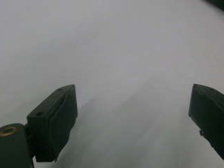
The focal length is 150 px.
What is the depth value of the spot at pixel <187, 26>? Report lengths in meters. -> 0.183 m.
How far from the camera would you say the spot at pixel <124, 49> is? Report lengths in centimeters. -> 15.3 cm.
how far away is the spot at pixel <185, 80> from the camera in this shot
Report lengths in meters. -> 0.144 m.
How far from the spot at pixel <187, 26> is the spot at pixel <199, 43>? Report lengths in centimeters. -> 2.8 cm.
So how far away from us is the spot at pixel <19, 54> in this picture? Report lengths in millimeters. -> 136 mm.
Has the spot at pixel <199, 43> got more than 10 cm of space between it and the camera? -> Yes.
